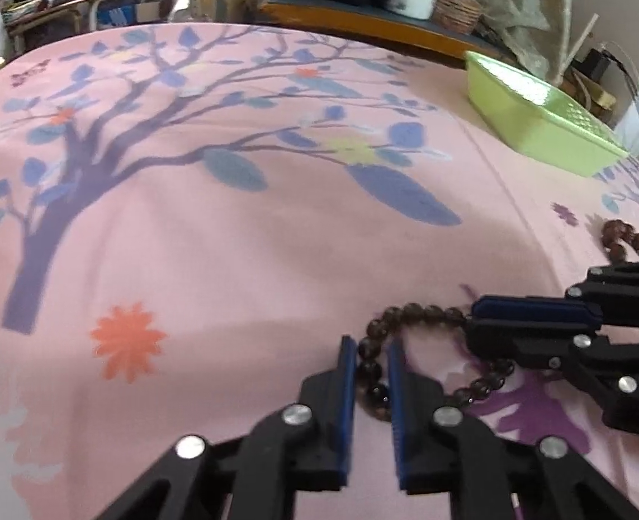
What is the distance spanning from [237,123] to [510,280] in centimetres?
19.4

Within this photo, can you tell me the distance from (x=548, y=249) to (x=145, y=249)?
23.1 centimetres

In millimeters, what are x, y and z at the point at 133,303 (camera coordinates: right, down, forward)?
(-76, 17, 124)

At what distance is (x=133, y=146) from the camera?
0.183 m

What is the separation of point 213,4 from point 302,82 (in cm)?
96.5

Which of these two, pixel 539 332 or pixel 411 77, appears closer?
pixel 539 332

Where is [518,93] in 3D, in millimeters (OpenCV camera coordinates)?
(160, -142, 227)

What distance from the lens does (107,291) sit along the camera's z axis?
12.5 cm

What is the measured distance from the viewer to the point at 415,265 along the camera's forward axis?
160 millimetres

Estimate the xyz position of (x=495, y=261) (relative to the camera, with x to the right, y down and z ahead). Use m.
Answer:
(0.096, 0.001, 0.172)

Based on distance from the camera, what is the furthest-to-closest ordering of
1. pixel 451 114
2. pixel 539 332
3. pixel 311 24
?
pixel 311 24, pixel 451 114, pixel 539 332

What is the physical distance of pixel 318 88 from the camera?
0.882ft

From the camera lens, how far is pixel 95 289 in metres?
0.124

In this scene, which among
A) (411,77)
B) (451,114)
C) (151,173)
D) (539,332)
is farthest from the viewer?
(411,77)

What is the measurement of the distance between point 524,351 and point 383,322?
5.8cm

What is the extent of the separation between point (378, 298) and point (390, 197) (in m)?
0.069

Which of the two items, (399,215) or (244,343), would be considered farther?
(399,215)

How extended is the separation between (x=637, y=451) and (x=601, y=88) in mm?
675

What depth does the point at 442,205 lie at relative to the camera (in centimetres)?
19.3

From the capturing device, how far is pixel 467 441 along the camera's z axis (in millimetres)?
63

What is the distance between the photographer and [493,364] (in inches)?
5.09

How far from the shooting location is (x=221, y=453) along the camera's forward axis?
0.068 metres

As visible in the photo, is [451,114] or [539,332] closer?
[539,332]
